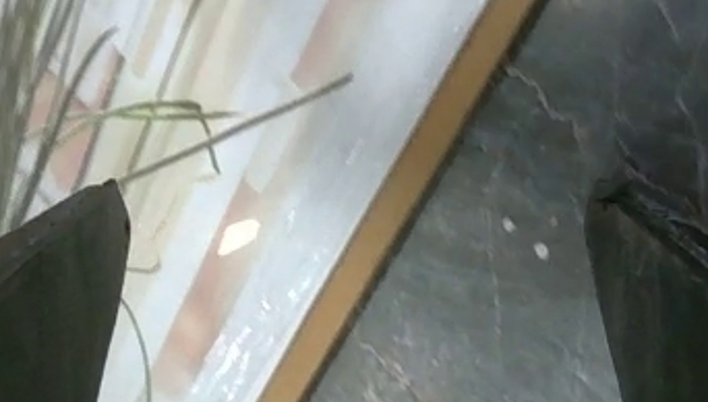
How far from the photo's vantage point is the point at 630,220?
12.8cm

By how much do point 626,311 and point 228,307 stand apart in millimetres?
104

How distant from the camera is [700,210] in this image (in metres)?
0.144

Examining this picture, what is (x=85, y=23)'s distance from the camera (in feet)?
0.680

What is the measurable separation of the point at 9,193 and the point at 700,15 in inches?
7.32

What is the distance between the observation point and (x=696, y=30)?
0.135 m

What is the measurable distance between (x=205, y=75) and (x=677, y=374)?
0.118 meters

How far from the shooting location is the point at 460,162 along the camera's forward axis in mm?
166

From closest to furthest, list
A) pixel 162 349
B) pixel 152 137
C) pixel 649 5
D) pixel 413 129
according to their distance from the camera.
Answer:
pixel 649 5 → pixel 413 129 → pixel 152 137 → pixel 162 349

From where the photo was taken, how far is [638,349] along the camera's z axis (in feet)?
0.413

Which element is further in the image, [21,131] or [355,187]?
[21,131]

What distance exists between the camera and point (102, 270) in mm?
135

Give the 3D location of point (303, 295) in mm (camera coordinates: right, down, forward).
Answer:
(-11, 20, 196)

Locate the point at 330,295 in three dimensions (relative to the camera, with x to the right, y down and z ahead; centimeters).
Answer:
(-0.5, 1.9, 19.2)

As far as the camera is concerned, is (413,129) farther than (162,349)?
No

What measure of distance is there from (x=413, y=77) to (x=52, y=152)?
0.357ft

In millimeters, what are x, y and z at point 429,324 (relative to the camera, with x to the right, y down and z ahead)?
(15, 24, 181)

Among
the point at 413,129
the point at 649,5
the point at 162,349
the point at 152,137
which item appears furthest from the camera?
the point at 162,349

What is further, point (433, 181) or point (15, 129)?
point (15, 129)

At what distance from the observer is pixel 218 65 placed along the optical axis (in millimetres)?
189

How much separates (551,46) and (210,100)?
78 millimetres

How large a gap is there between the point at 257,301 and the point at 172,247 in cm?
2.6

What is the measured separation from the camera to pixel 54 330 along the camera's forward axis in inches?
4.57
